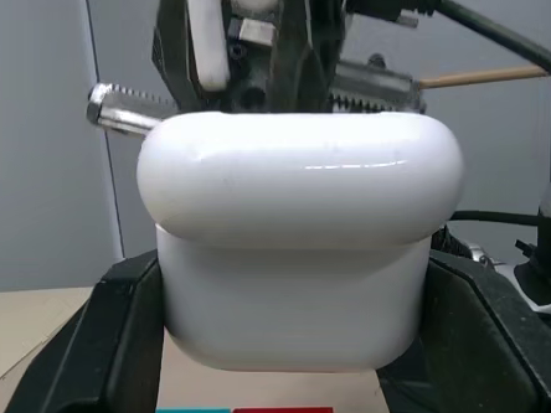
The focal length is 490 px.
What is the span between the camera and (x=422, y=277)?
3.42 inches

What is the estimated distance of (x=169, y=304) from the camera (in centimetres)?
9.0

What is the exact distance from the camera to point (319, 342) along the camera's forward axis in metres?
0.088

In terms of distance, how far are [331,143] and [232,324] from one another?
0.123ft

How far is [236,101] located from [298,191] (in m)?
0.081

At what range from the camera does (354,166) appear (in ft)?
0.233

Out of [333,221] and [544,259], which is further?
[544,259]

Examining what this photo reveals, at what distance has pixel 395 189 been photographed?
0.233 ft

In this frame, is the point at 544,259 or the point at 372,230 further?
the point at 544,259

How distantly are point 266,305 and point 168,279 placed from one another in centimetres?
1.8

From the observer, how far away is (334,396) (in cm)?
39.8

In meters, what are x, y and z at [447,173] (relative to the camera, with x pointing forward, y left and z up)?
(0.072, -0.024, 0.005)

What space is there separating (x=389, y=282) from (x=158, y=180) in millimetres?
42

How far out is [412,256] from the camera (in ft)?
0.276

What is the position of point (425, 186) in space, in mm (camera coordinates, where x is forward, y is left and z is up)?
(71, -21, 3)

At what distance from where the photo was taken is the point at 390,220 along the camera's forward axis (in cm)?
7.3

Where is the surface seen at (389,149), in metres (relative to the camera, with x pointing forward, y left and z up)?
(0.072, -0.016, 0.008)

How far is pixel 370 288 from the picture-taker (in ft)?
0.277

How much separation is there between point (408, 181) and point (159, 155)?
3.6cm

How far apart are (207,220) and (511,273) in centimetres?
31.8
